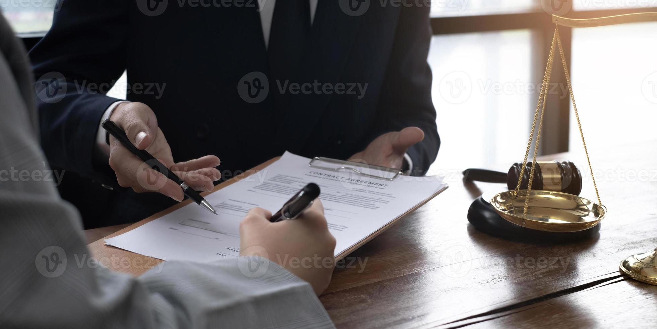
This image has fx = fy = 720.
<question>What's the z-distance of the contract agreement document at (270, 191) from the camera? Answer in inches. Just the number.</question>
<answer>27.1</answer>
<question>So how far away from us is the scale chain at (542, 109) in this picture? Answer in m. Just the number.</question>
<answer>0.674</answer>
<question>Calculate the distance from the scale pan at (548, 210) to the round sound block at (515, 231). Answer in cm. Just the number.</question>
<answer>3.8</answer>
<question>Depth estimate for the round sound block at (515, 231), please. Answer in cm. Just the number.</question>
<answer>63.1</answer>
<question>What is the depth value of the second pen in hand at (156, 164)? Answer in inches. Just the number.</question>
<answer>25.7</answer>
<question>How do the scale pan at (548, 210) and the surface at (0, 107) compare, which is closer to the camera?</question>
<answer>surface at (0, 107)</answer>
